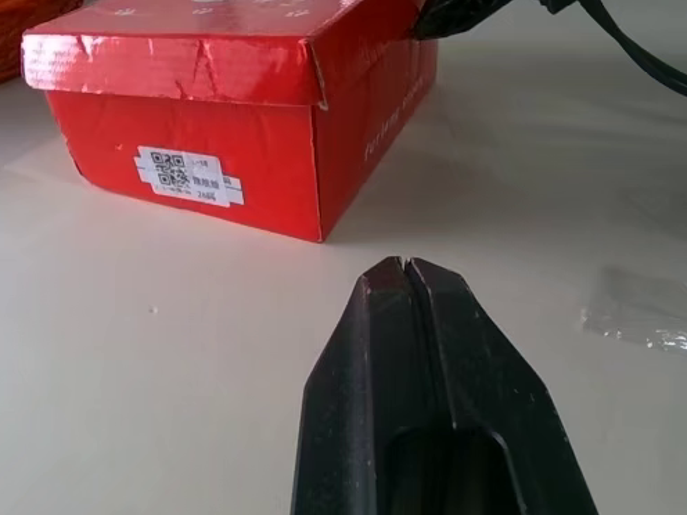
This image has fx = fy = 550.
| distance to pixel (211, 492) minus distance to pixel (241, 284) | -0.066 m. |
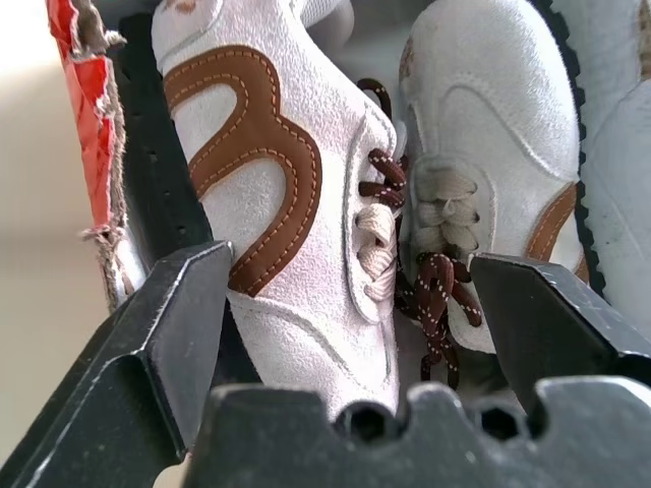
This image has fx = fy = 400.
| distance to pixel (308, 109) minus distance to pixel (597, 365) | 0.043 m. |
